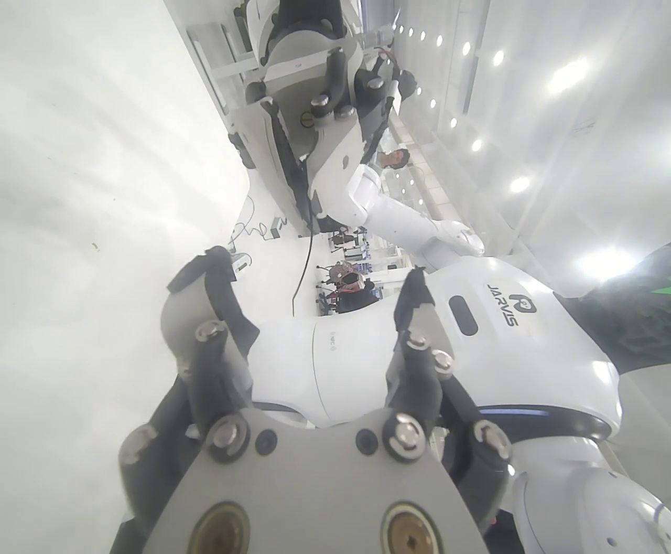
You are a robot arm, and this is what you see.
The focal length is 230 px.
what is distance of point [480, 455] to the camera around 6.5 centimeters
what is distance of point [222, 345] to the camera around 7.9 centimeters
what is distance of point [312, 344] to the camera around 45.4 centimeters
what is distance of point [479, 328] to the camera around 34.4 centimeters
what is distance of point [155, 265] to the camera around 38.4 centimeters
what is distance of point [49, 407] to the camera around 24.1 centimeters
